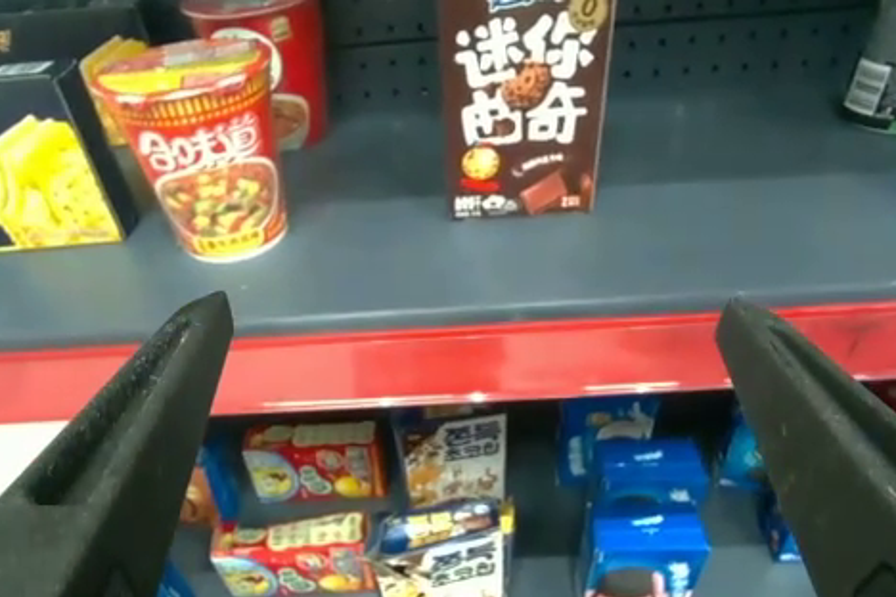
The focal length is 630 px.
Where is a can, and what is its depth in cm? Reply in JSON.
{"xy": [188, 92], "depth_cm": 30.0}
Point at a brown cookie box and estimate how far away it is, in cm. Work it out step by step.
Pixel: (525, 48)
Endpoints: (443, 109), (604, 109)
Span in pixels = 604 − 443 = 161 px
Physical span ≈ 9.0 cm
Depth = focal length × physical span / span in pixels = 630 × 9.0 / 161 = 35.2 cm
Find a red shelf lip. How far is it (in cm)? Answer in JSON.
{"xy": [542, 360], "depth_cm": 32.6}
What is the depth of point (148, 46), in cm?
47.0
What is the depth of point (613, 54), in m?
0.520
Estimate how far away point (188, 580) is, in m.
0.664
